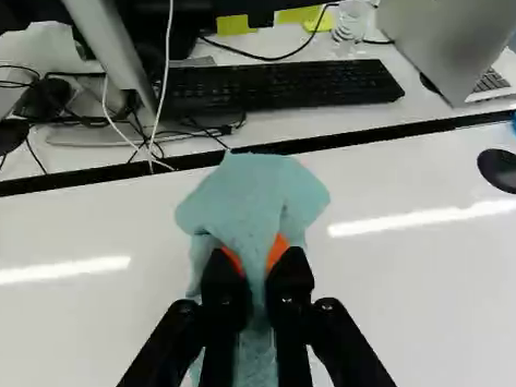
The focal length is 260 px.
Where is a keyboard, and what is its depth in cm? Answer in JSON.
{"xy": [342, 82], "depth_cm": 48.1}
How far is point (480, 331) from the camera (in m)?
0.304
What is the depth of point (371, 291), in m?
0.327
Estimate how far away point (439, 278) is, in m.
0.336
